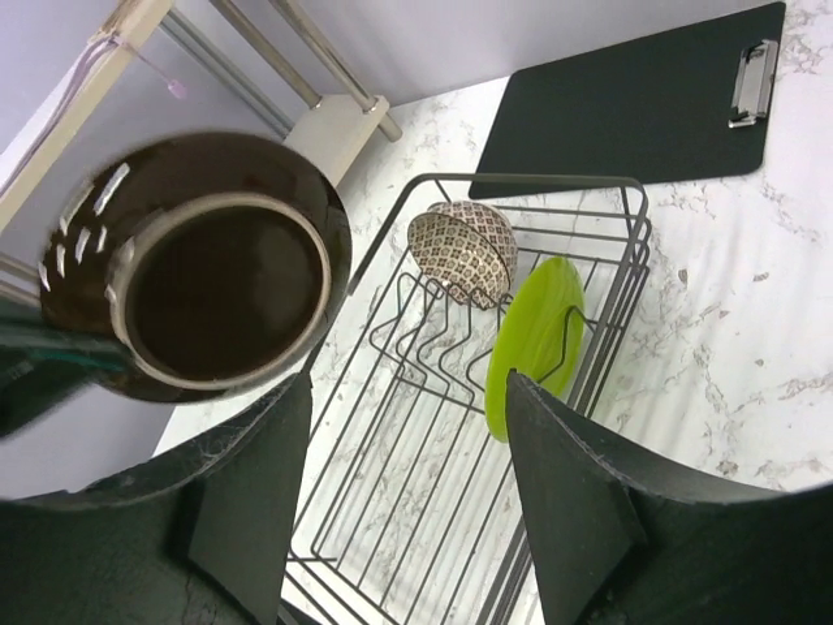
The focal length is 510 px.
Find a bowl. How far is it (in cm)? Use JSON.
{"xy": [201, 253], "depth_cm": 24.2}
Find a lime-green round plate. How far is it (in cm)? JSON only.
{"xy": [530, 337], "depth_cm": 35.2}
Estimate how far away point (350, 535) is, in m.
0.512
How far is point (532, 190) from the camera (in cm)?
58.0
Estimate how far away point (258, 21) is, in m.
0.747
